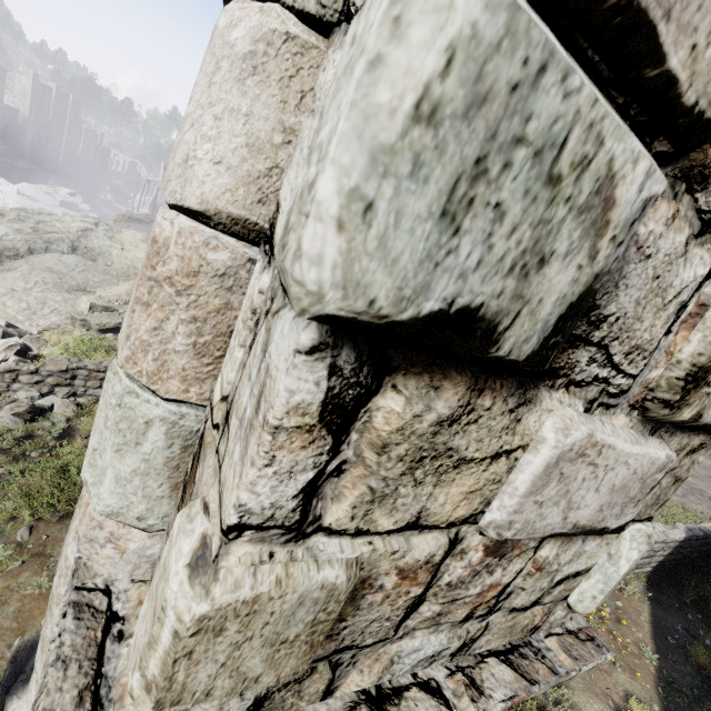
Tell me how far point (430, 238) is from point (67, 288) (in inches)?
587

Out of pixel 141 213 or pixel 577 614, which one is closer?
pixel 577 614

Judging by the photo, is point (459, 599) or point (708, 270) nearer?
point (708, 270)

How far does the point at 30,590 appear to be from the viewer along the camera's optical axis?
3.43 m

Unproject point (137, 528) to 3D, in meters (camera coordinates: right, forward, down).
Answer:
(-0.91, 1.49, 0.72)

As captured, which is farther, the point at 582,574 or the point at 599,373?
the point at 582,574

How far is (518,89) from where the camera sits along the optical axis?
0.54 metres

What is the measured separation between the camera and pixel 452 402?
0.95 m

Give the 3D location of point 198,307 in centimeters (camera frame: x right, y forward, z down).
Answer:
(-52, 118, -16)

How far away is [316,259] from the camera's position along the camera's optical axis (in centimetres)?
57

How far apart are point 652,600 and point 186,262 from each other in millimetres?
7797

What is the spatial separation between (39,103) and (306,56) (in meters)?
84.8

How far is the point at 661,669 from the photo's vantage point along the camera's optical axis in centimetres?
442

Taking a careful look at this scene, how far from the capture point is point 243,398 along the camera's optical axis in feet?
3.13

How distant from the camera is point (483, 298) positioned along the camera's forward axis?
0.71m

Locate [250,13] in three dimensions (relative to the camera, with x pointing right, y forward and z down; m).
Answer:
(-0.30, 1.00, -0.96)

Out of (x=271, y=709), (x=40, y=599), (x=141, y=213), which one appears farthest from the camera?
(x=141, y=213)

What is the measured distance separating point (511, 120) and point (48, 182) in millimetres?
74213

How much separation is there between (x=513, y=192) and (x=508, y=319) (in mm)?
259

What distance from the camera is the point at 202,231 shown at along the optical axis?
1.13 metres

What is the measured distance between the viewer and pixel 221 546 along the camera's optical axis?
860mm

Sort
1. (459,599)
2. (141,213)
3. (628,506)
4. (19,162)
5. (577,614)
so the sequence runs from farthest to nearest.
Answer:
(19,162)
(141,213)
(577,614)
(628,506)
(459,599)

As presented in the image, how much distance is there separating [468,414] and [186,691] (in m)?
1.10
